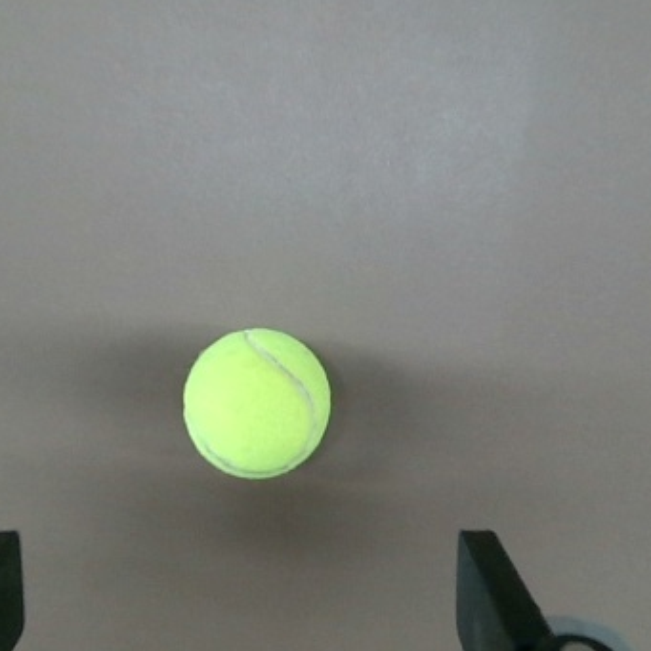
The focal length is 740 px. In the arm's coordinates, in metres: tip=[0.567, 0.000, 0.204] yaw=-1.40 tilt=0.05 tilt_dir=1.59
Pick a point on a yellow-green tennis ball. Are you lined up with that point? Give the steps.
Yellow-green tennis ball: pixel (254, 388)
Going straight down, the gripper lands at: (284, 375)
Error right in the image ≈ -0.013 m
Error up in the image ≈ -0.006 m
Image right, in the arm's axes = (cos(yaw), sin(yaw)) = (cos(-1.40), sin(-1.40)) = (0.170, -0.985)
Image up, in the arm's axes = (-sin(yaw), cos(yaw)) = (0.985, 0.170)
Move = error right × image right + error up × image up = -0.013 × (0.170, -0.985) + (-0.006) × (0.985, 0.170) = (-0.008, 0.012) m
New position = tip + move = (0.567, 0.000) + (-0.008, 0.012) = (0.559, 0.012) m
Length of the move = √((-0.008)² + 0.012²) = 0.014 m
Lined up (within 0.02 m)? 0.014 < 0.02, so yes
